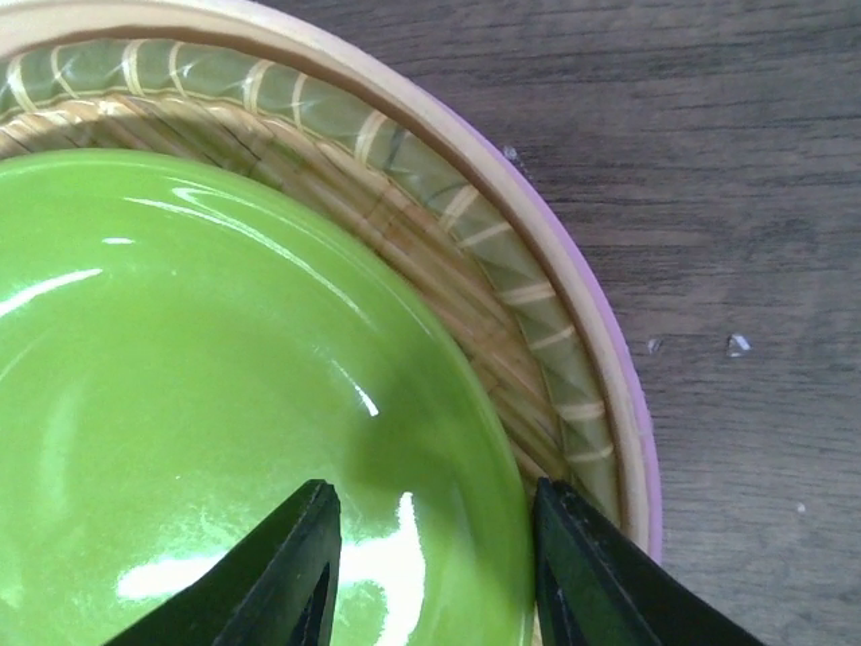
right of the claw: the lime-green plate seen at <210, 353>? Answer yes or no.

No

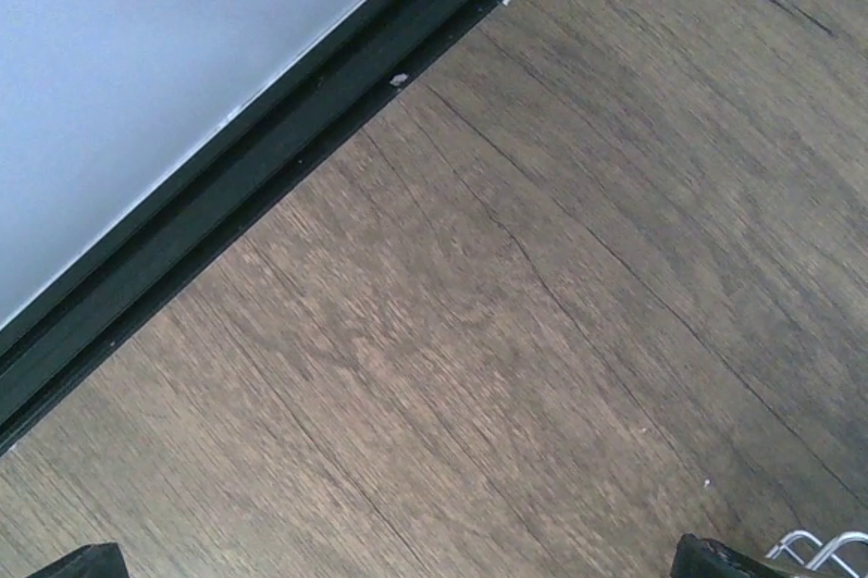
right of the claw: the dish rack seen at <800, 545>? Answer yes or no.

Yes

